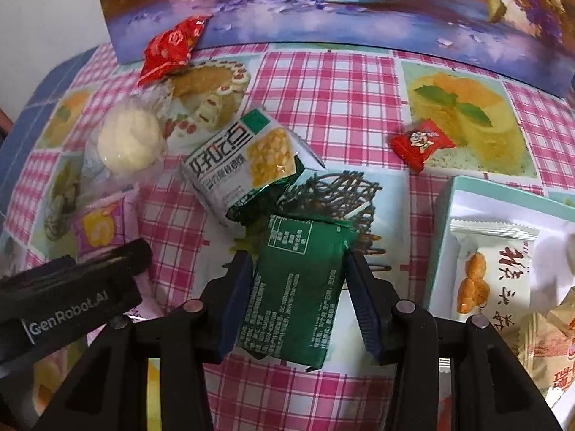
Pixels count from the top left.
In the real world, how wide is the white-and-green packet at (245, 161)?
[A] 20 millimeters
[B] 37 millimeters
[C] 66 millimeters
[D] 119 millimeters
C

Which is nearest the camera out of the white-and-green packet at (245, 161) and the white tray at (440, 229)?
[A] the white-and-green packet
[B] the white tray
B

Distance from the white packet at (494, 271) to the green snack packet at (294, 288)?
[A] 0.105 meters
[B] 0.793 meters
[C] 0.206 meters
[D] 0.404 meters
A

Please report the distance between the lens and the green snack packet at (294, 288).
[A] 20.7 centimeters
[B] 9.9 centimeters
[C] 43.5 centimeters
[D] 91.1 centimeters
B

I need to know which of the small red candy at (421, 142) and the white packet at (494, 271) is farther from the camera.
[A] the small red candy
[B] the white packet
A

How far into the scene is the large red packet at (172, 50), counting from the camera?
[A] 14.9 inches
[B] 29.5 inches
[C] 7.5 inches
C

